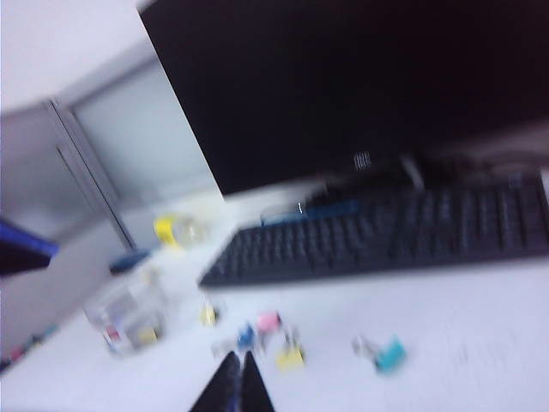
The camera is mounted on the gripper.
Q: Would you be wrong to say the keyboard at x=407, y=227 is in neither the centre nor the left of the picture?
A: no
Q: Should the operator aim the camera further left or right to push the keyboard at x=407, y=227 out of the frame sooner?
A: left
